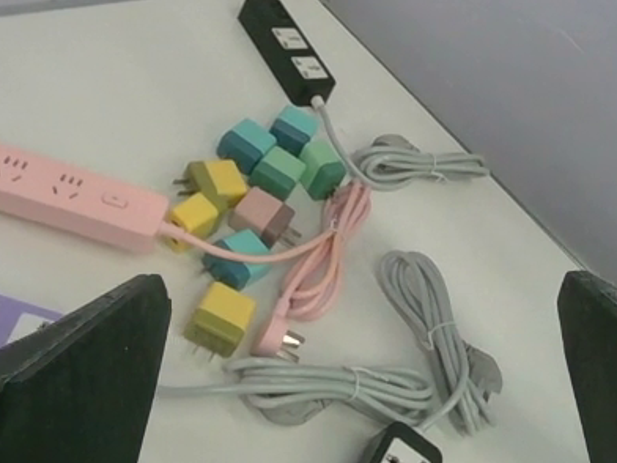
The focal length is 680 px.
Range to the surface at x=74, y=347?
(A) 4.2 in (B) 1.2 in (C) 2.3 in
A
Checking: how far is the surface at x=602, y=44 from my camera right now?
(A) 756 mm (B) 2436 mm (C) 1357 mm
A
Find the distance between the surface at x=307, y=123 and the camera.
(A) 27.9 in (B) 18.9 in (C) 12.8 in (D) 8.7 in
A
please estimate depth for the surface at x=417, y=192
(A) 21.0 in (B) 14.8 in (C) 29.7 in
C
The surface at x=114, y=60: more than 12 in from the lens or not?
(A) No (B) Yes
B
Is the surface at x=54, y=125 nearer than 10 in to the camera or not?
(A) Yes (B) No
B
